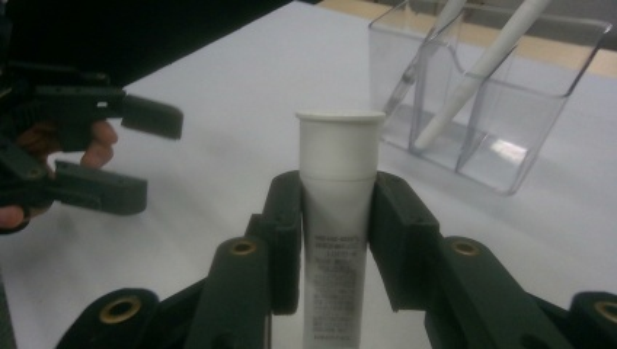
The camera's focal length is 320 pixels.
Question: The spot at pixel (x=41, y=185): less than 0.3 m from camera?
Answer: Yes.

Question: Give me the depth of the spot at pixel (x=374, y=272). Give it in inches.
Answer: 8.2

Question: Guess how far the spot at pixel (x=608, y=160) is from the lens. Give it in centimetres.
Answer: 24.1

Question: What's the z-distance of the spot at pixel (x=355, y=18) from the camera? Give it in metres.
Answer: 0.472

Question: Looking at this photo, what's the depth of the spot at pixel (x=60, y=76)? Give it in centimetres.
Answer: 20.6

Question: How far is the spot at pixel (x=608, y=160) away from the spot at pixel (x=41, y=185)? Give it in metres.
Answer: 0.372

